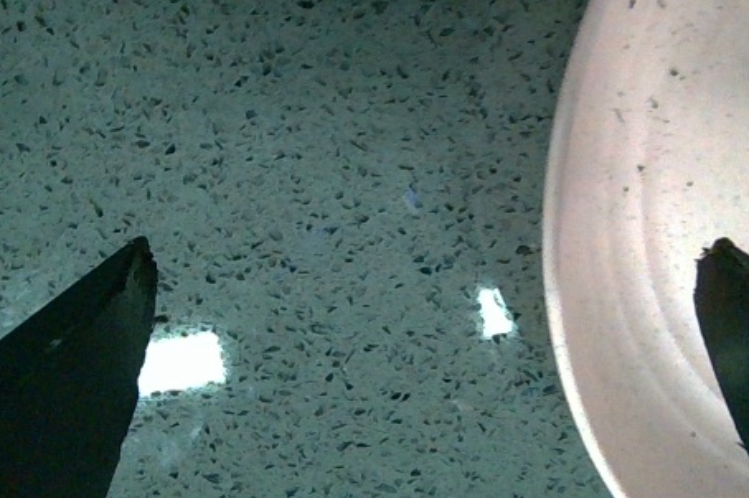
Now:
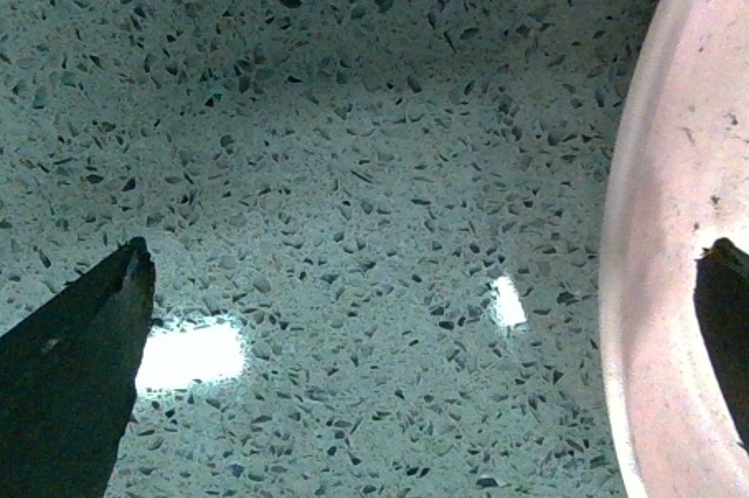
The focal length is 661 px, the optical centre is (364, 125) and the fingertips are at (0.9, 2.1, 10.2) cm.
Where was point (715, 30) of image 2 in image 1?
[637, 32]
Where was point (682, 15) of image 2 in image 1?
[608, 18]
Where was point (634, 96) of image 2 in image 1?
[570, 77]
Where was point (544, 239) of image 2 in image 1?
[506, 200]
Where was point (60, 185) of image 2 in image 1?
[113, 148]
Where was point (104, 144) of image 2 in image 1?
[152, 115]
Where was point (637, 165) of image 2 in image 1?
[575, 133]
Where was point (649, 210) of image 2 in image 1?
[586, 172]
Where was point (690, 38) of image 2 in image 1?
[616, 37]
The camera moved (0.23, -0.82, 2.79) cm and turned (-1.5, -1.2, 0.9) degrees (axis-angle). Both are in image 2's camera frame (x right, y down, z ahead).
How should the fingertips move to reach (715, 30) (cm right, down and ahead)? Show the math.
Same point in image 1: (637, 32)
Lens distortion: small
Without the rotation = (637, 32) rotated by (1.5, 1.2, -0.9) degrees = (653, 9)
Shift in x = 653 − 715 = -62 px
Pixels from centre = 653 − 364 = 289 px
Depth = (focal length × move right − pixels from centre × move ahead) / shift = (661 × 0.23 − 289 × 2.79) / (-62) = (152.03 − 806.31) / (-62) = -654.28 / (-62) = 10.6 cm
Right of the camera = (x − centre x) × depth / focal length = (715 − 364) × 10.6 / 661 = 5.6 cm
Down from the camera = (y − centre y) × depth / focal length = (30 − 125) × 10.6 / 661 = -1.5 cm
Offset = (right, down, depth) − fingertips = (5.6, -1.5, 10.6) − (0.9, 2.1, 10.2) = (4.7, -3.6, 0.4) cm
Is that point where the fingertips would close? no
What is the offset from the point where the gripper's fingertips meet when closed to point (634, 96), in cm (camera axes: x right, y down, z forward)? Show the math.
Same point in image 1: (570, 77)
Lens distortion: small
Without the rotation = (570, 77) rotated by (1.5, 1.2, -0.9) degrees = (585, 56)
Shift in x = 585 − 634 = -49 px
Pixels from centre = 585 − 364 = 221 px
Depth = (focal length × move right − pixels from centre × move ahead) / shift = (661 × 0.23 − 221 × 2.79) / (-49) = (152.03 − 616.59) / (-49) = -464.56 / (-49) = 9.5 cm
Right of the camera = (x − centre x) × depth / focal length = (634 − 364) × 9.5 / 661 = 3.9 cm
Down from the camera = (y − centre y) × depth / focal length = (96 − 125) × 9.5 / 661 = -0.4 cm
Offset = (right, down, depth) − fingertips = (3.9, -0.4, 9.5) − (0.9, 2.1, 10.2) = (3.0, -2.5, -0.7) cm
Is that point where the fingertips would close? no
